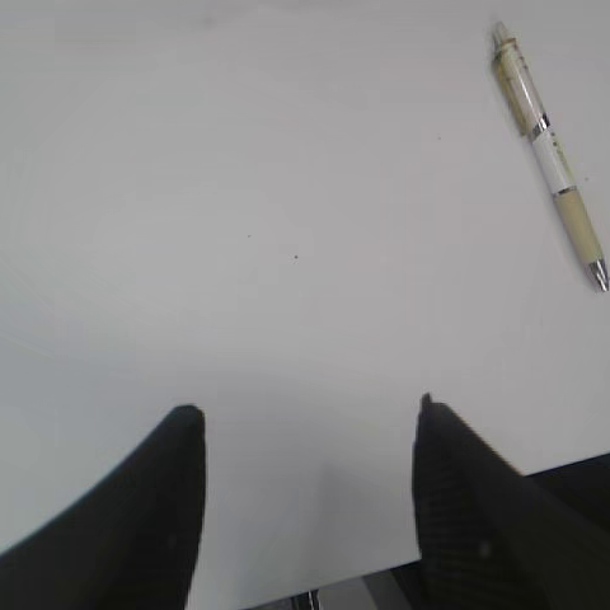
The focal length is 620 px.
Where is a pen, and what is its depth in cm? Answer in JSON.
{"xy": [508, 62], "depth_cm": 32.3}
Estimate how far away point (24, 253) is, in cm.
30.4
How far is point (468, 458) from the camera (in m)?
0.10
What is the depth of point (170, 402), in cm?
30.3
